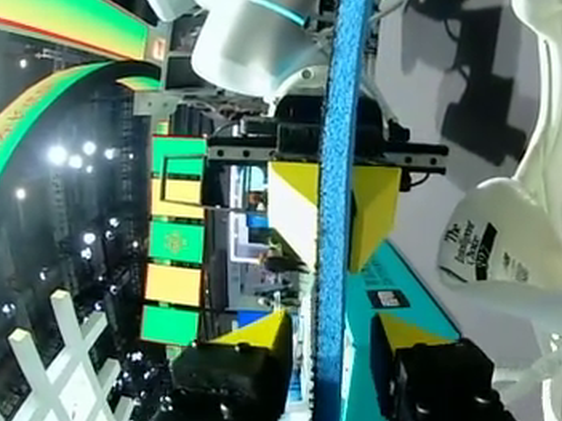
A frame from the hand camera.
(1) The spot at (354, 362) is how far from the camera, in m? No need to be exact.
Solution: About 0.37 m.
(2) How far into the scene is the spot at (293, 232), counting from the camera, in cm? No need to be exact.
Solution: It's about 10 cm away.
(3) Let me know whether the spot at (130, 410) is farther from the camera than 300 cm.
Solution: yes
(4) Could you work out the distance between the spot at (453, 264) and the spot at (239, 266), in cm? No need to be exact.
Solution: That's roughly 722 cm.
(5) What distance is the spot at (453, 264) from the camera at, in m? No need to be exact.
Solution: The depth is 0.12 m.
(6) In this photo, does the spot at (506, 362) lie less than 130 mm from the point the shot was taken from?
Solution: no
